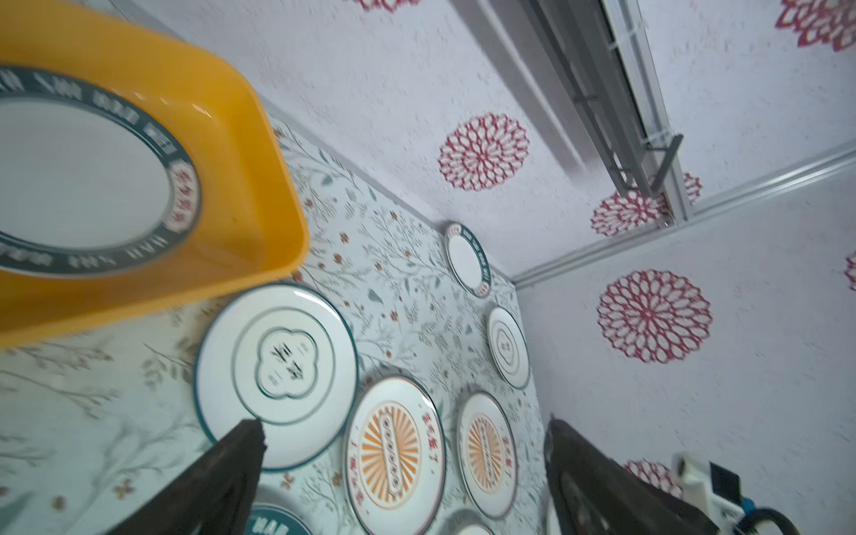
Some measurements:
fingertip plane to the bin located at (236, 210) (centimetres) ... 28.5
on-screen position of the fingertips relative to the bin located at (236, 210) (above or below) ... below
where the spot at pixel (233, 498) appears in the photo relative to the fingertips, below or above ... below
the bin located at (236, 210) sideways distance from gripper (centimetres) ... 19.2 to the left
